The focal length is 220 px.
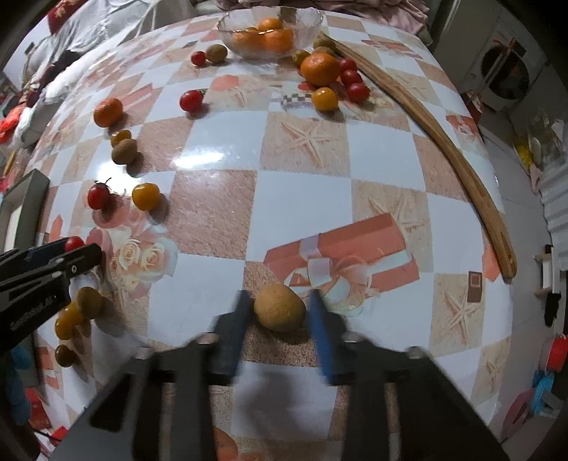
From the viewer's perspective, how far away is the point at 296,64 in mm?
173

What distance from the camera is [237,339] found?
80 mm

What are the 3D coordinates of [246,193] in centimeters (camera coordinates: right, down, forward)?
(-2.1, -3.3, 14.4)

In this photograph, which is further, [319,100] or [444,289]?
[319,100]

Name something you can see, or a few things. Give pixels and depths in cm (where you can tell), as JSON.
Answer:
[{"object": "small brown round fruit", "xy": [280, 307], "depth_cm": 10.4}, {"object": "mandarin", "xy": [319, 69], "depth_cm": 14.6}, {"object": "glass bowl", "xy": [309, 21]}, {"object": "curved wooden stick", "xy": [443, 141], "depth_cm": 14.0}]

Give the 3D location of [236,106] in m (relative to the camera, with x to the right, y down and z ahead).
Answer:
(-0.038, -0.121, 0.166)

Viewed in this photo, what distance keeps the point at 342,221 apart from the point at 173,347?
0.140 meters

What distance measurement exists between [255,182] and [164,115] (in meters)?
0.131

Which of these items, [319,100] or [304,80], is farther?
[304,80]

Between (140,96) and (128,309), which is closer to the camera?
(128,309)

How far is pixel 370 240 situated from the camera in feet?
0.439

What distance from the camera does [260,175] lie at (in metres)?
0.147

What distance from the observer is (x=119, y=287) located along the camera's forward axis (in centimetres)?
13.1

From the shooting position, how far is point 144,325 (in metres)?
0.124

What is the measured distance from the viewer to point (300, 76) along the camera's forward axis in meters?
0.175

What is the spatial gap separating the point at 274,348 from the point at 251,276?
0.046m

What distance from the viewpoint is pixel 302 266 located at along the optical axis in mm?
131

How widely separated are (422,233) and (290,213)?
0.320 ft
